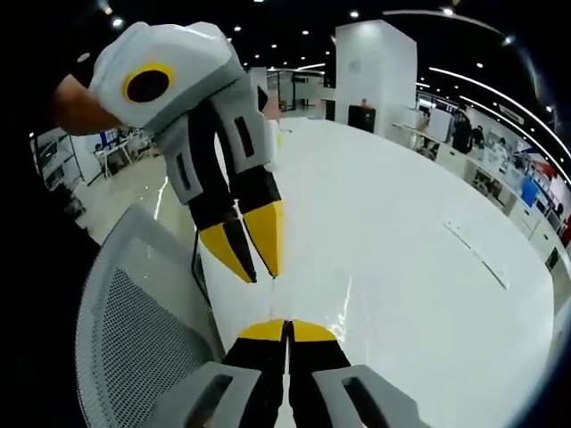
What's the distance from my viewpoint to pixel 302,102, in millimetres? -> It's 5033 mm away.
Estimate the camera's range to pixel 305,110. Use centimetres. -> It's about 501.9 cm away.
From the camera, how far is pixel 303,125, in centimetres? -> 128.7 cm, roughly.
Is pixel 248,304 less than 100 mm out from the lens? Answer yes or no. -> No
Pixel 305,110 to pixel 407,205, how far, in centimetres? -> Estimated: 584.8 cm.
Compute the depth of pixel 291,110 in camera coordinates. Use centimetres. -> It's roughly 527.9 cm from the lens.
